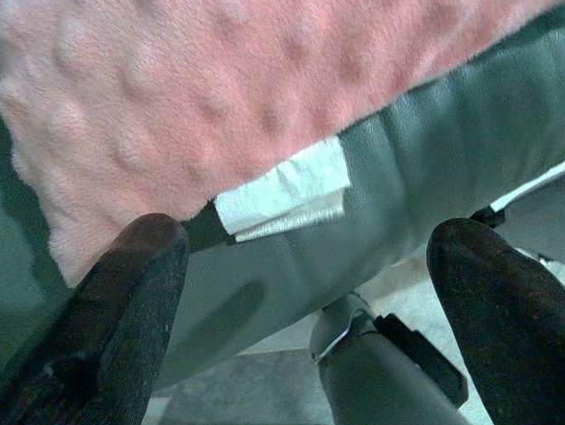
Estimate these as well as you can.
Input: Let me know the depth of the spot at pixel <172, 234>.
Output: 9.3 cm.
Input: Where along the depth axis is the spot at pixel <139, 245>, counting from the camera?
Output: 8.1 cm.
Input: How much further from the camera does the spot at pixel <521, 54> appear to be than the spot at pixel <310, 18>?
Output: 6.4 cm.
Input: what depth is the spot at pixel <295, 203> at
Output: 13.9 cm.
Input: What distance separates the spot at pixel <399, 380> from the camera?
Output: 24.8 cm.
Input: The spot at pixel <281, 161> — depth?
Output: 12.8 cm.
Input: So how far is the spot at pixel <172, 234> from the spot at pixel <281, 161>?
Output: 4.9 cm.
